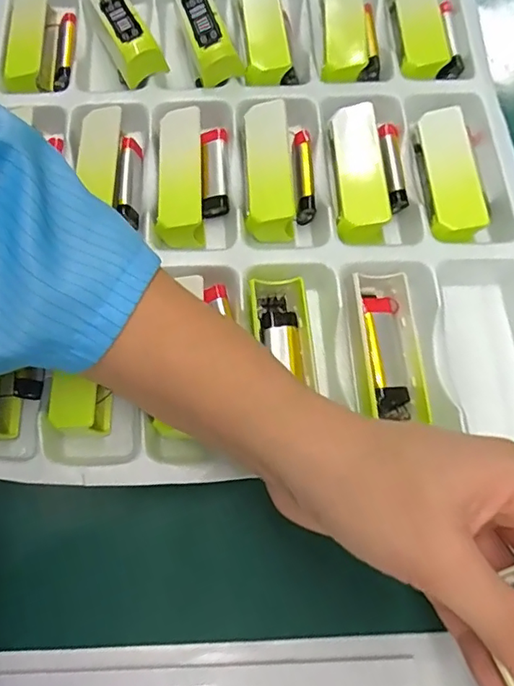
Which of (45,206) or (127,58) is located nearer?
(45,206)

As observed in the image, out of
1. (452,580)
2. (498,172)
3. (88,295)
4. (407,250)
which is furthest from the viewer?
(498,172)

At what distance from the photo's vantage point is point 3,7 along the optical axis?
0.324 m

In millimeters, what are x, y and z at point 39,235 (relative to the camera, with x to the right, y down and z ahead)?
(-85, -42, 195)

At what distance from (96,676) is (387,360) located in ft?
0.643

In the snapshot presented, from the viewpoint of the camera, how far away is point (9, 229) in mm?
195

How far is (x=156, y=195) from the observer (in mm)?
295

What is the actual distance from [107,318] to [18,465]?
3.67 inches

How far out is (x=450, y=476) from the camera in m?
0.185

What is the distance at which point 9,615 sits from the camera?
23.8 cm

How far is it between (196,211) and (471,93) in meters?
0.183

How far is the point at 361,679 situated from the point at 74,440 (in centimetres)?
16.6

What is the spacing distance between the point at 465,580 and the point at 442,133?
0.789 feet

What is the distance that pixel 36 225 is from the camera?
0.641 feet

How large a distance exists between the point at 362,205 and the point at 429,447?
15.0cm

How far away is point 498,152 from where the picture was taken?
1.075 ft

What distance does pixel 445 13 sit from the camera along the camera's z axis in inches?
13.86

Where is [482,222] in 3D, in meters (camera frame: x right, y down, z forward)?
(0.113, -0.064, 0.295)

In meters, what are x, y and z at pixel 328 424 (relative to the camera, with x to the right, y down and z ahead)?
(0.024, 0.028, 0.197)

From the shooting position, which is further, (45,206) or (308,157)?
(308,157)

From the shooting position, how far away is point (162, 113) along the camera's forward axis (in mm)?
311

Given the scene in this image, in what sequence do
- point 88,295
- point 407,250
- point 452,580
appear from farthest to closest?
1. point 407,250
2. point 88,295
3. point 452,580
